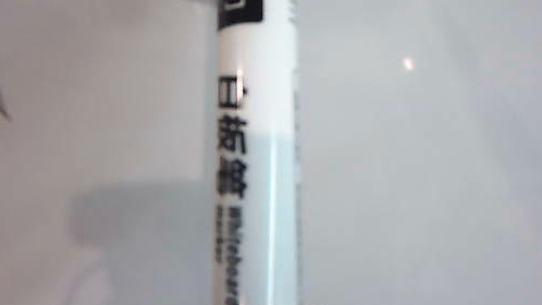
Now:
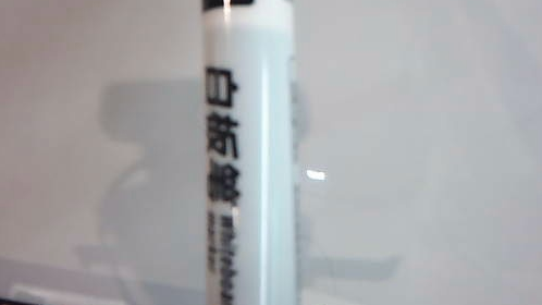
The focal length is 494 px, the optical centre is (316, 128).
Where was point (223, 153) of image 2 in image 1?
moved
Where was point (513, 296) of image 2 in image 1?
out of view
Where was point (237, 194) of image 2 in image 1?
moved
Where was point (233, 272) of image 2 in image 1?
moved
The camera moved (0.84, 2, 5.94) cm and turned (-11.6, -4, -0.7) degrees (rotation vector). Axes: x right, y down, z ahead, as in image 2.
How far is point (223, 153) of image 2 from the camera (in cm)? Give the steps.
In image 1: it moved, so can't triangulate
Depth by eye ≈ 8.4 cm
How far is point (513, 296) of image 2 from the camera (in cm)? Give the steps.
In image 1: out of view, so can't triangulate
Depth by eye ≈ 33.5 cm
